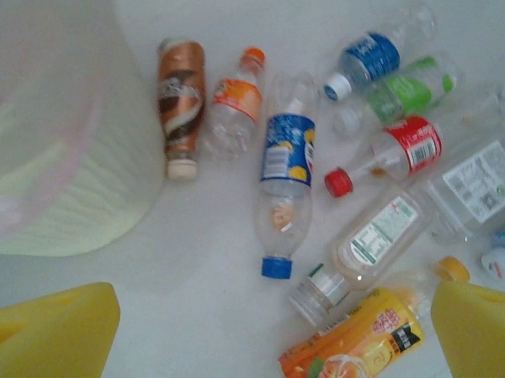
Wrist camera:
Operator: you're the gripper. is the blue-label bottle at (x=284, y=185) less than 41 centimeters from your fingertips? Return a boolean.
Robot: True
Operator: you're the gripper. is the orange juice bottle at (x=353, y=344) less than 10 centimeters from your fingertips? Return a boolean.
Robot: False
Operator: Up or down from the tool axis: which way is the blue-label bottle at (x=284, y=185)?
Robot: Down
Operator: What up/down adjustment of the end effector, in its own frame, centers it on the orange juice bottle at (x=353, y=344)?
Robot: 18.4 centimeters down
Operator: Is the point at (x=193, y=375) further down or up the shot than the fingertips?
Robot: Down
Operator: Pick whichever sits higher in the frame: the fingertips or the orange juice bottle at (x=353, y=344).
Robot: The fingertips
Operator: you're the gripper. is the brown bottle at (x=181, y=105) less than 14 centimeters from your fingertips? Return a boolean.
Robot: False
